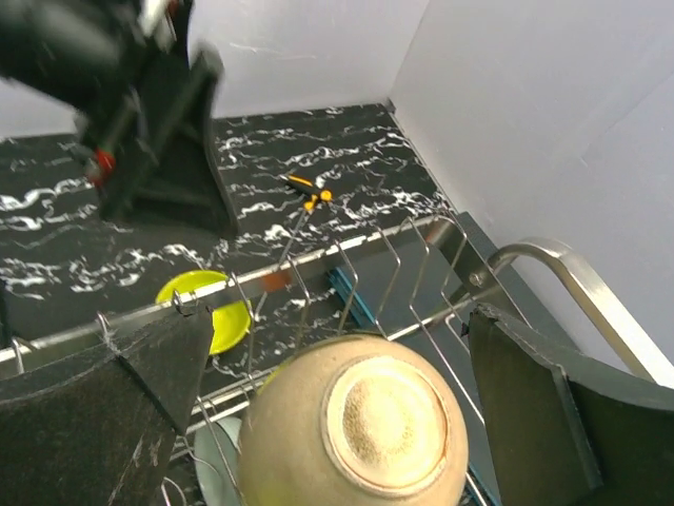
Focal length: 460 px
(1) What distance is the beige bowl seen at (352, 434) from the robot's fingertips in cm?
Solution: 6.8 centimetres.
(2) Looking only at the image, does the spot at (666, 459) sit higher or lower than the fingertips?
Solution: Lower.
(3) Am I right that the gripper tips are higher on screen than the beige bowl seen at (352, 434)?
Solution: Yes.
